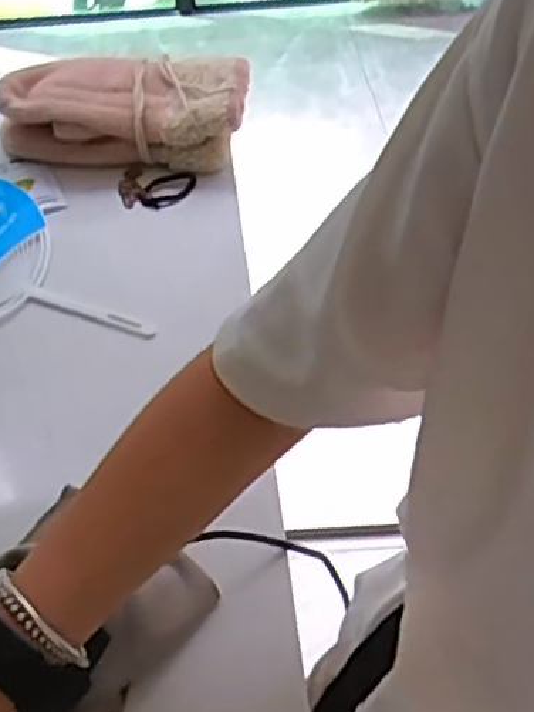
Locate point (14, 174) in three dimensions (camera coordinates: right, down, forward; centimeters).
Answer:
(-24.1, -17.4, 79.4)

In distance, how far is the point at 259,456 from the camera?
42.8 cm

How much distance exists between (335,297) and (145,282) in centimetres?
39.7

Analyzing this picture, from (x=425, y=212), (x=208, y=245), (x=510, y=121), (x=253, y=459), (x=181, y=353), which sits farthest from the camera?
(x=208, y=245)

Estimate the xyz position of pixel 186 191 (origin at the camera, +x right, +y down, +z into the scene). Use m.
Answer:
(-0.075, -0.153, 0.791)

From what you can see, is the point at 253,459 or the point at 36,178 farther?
the point at 36,178

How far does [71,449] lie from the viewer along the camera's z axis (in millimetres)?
665

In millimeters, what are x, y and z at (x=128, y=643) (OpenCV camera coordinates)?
(-78, 159, 474)

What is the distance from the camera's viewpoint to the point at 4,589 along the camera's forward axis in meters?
0.390

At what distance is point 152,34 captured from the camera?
271.1 cm

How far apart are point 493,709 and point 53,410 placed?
40.5cm

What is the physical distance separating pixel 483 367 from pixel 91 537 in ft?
0.635

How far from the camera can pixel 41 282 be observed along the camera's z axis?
705 mm

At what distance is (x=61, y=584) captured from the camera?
1.288 ft

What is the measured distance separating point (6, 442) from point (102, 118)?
322 millimetres

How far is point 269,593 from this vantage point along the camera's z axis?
1.753ft

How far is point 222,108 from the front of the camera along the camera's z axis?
0.776 m

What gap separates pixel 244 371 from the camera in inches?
15.20

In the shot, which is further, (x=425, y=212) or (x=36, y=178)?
(x=36, y=178)

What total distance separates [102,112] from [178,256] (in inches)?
6.49

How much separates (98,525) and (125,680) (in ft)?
0.410

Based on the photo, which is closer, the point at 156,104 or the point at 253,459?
the point at 253,459

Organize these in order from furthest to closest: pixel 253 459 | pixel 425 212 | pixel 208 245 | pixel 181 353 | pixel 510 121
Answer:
pixel 208 245 > pixel 181 353 > pixel 253 459 > pixel 425 212 > pixel 510 121
